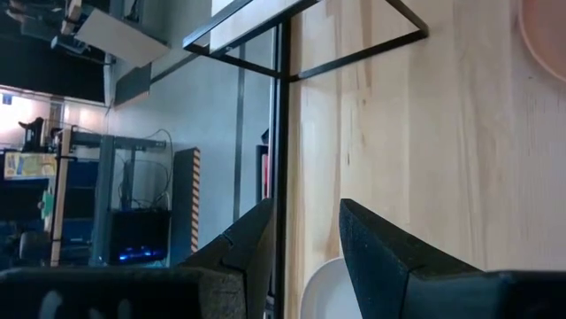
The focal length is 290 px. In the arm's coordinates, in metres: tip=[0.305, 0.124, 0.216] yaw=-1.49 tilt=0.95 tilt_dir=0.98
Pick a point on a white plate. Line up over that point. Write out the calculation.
White plate: pixel (329, 297)
Spot straight below the gripper: (479, 212)
Offset right in the image ≈ -0.175 m
Offset up in the image ≈ -0.106 m
Image right, in the arm's axes = (cos(yaw), sin(yaw)) = (cos(-1.49), sin(-1.49)) = (0.081, -0.997)
Image up, in the arm's axes = (-sin(yaw), cos(yaw)) = (0.997, 0.081)
Move = offset right * image right + offset up * image up = -0.175 * (0.081, -0.997) + (-0.106) * (0.997, 0.081) = (-0.120, 0.166) m
New position = tip + move = (0.305, 0.124) + (-0.120, 0.166) = (0.185, 0.290) m
Length of the move = sqrt((-0.120)^2 + 0.166^2) = 0.205 m
Lined up before moving (within 0.02 m)? 0.205 >= 0.02, so no
